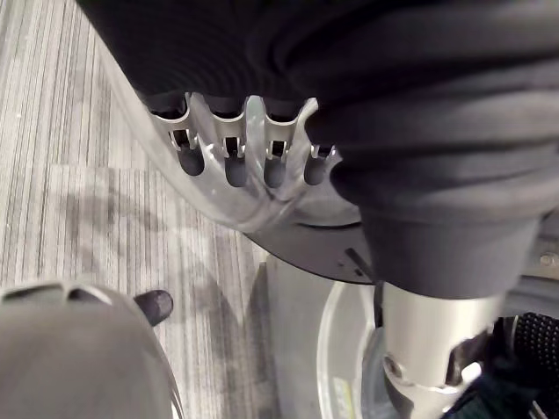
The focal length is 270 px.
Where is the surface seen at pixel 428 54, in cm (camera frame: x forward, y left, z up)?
(4.6, -2.6, 2.7)

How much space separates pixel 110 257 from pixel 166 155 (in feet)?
1.386

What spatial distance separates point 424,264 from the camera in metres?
0.077

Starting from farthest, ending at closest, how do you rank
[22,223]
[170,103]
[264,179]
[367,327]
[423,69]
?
[22,223] → [367,327] → [264,179] → [170,103] → [423,69]

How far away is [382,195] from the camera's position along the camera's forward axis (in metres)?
0.065

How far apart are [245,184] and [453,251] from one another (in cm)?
16.0

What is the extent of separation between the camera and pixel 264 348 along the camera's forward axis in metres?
0.589

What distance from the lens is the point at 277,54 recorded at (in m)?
0.061

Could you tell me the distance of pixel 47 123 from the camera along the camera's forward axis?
22.84 inches

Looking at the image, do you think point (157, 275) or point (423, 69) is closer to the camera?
point (423, 69)

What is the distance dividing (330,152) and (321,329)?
0.324 m

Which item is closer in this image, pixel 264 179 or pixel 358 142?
pixel 358 142

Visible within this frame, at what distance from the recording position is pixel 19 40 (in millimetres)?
616

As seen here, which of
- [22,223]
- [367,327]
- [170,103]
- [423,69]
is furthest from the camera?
[22,223]

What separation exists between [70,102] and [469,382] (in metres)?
0.806

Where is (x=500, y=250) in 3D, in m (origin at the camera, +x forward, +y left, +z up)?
(0.067, -0.057, -0.011)

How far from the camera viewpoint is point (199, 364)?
53.6 centimetres

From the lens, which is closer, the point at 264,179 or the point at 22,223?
the point at 264,179

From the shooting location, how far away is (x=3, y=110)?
55.9 cm

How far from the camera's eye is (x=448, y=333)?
3.82 inches

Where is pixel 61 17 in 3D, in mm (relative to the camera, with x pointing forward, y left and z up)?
(670, 534, 470)

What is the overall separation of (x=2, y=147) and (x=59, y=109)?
0.431 feet

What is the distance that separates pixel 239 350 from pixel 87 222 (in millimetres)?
409
